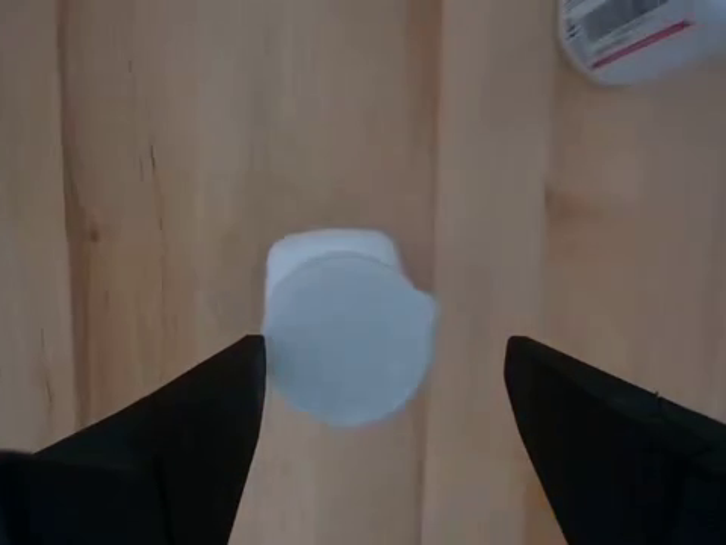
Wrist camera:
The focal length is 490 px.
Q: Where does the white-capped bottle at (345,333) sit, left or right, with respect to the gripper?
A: left
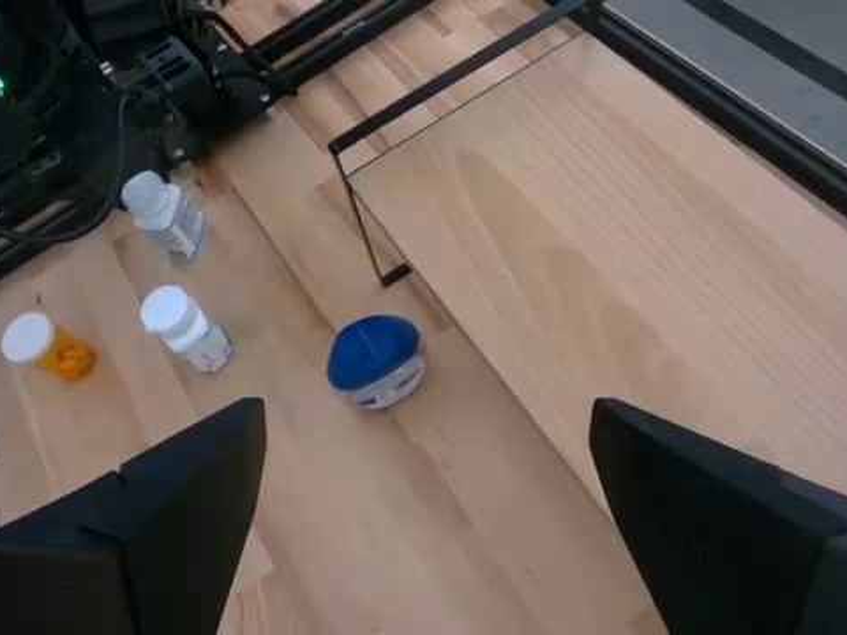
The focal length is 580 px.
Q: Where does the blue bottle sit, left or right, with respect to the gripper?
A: left
